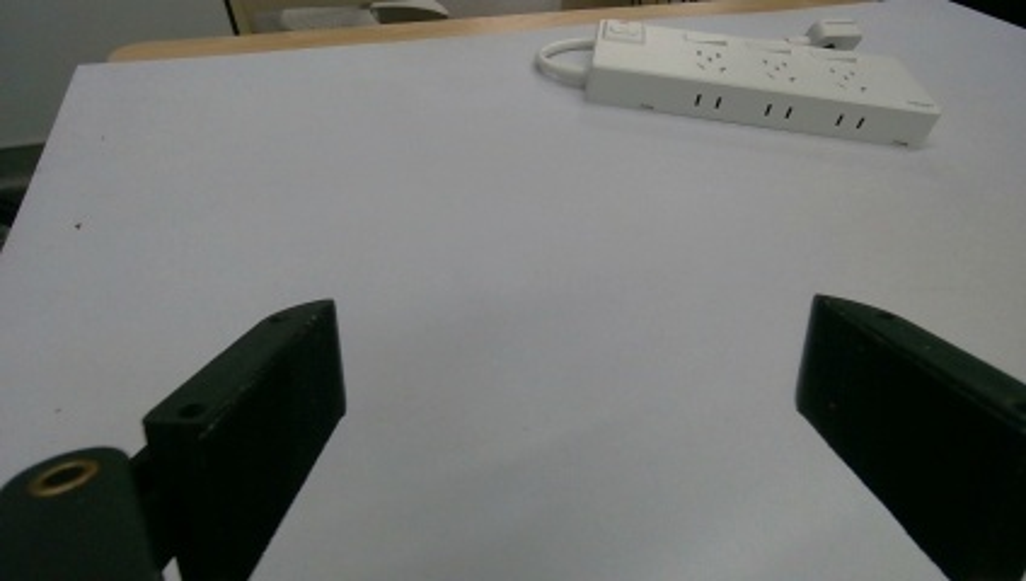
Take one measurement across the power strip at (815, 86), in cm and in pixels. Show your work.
Real size ≈ 20.9 cm
Edges: (594, 55), (935, 103)
Size in the image = √((935 - 594)² + (103 - 55)²) = 344 px
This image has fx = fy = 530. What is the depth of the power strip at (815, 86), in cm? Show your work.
Distance = focal length × real size / size in the image = 530 × 20.9 / 344 = 32.2 cm
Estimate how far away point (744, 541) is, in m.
0.153
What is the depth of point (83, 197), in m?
0.246
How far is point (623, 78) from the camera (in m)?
0.330
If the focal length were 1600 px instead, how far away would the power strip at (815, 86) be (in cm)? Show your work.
Distance = focal length × real size / size in the image = 1600 × 20.9 / 344 = 97.2 cm
